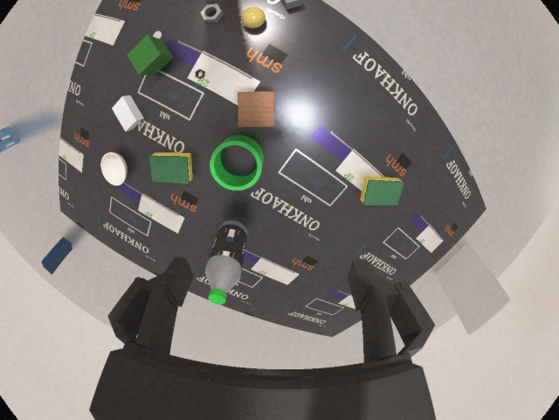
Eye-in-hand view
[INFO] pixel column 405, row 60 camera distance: 797 mm
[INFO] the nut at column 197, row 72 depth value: 291 mm
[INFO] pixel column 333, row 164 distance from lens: 396 mm
